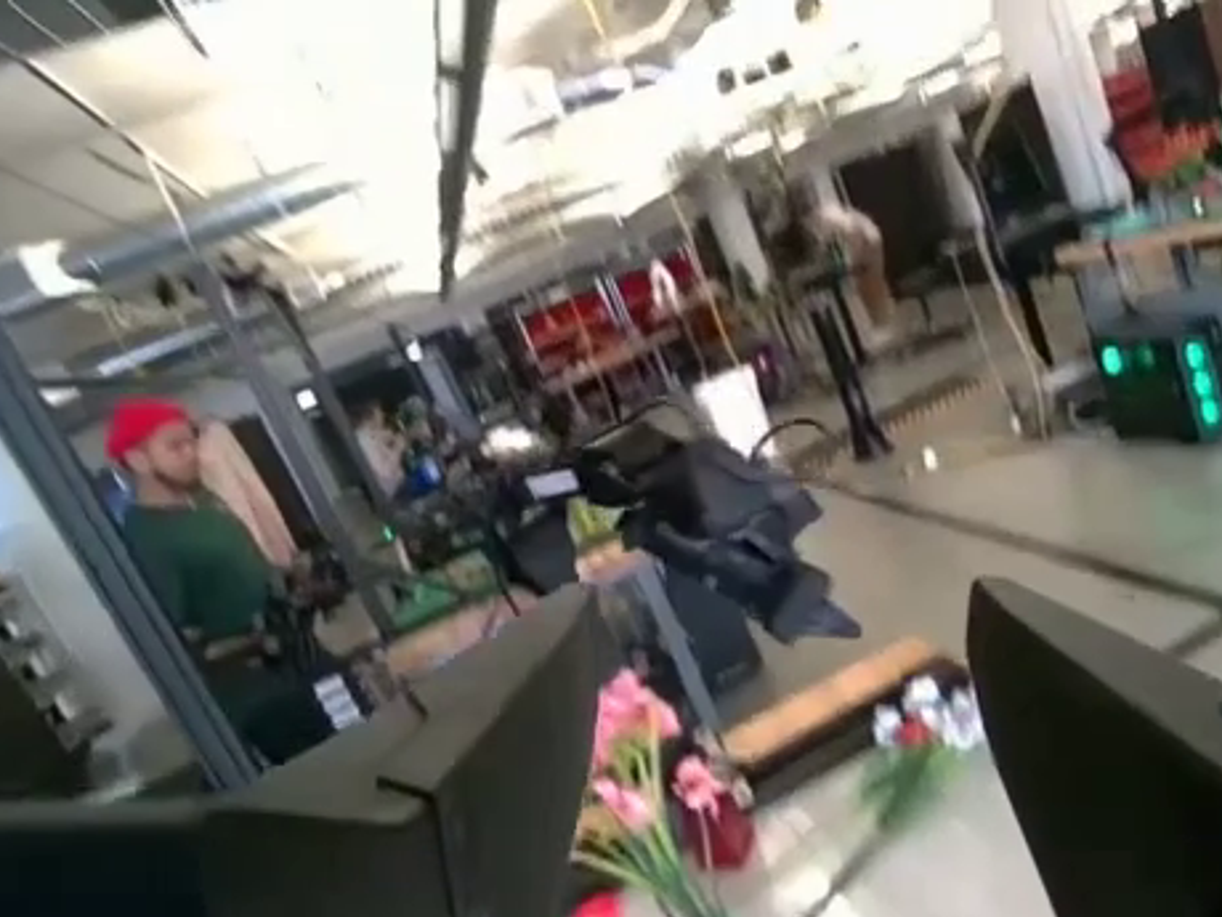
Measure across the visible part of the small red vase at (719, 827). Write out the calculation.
Physical span ≈ 7.5 cm
Edges: (719, 796), (719, 870)
Apparent span = 870 - 796 = 74 px
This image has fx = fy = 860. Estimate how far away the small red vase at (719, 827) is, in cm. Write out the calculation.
Distance from the camera = focal length · physical span / apparent span = 860 · 7.5 / 74 = 87.2 cm
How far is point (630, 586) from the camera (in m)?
2.325
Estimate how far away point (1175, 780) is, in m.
0.066
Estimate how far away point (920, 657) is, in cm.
111.0
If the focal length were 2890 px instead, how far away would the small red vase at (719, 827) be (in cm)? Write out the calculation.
Distance from the camera = focal length · physical span / apparent span = 2890 · 7.5 / 74 = 292.9 cm
